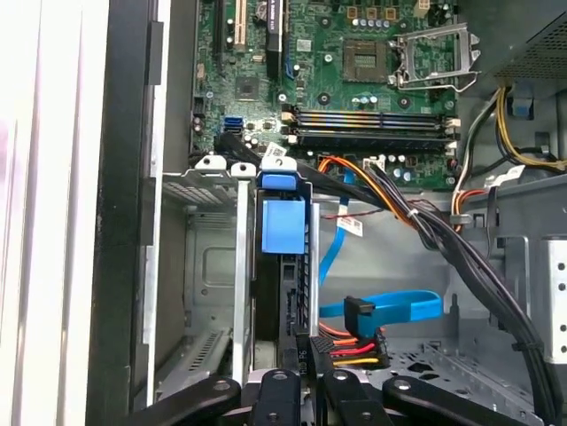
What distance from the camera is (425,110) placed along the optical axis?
32.8 cm

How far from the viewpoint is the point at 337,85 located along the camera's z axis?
326 millimetres

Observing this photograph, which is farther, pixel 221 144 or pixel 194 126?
pixel 194 126

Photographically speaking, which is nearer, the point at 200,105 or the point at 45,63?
the point at 200,105

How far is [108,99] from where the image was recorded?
0.522ft

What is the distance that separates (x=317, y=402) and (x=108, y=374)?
0.308 feet

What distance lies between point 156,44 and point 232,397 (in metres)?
0.157

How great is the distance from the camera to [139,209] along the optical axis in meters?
0.158

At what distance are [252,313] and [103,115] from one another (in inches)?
4.60

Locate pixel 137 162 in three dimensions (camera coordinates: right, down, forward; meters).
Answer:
(-0.065, -0.025, 0.158)

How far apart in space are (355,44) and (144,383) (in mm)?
321

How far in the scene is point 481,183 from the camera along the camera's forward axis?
0.332 m

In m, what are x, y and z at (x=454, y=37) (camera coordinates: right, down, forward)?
(0.158, -0.166, 0.320)

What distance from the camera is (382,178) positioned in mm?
278

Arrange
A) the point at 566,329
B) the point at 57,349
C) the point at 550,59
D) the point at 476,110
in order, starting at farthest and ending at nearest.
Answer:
the point at 476,110
the point at 57,349
the point at 550,59
the point at 566,329

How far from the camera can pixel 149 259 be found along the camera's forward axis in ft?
0.529

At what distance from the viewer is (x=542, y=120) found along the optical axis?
0.342 meters

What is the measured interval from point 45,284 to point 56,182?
95 mm

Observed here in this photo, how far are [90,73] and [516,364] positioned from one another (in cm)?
43.9

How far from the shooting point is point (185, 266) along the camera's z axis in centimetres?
32.3

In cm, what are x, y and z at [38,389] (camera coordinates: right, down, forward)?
(-22.0, 15.4, 31.3)

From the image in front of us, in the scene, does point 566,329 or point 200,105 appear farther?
point 200,105

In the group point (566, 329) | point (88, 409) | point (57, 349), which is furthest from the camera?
point (57, 349)
